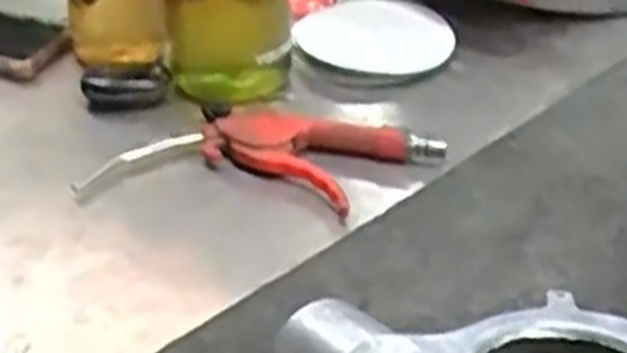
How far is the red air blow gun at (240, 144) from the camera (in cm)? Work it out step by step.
Endpoints: (72, 189), (446, 144)
Actual span ≈ 24.2 cm
Span in pixels = √((446 − 72)² + (189 − 144)²) = 377 px
Focal length ≈ 1040 px
Depth = focal length × actual span ÷ span in pixels = 1040 × 24.2 ÷ 377 = 66.8 cm
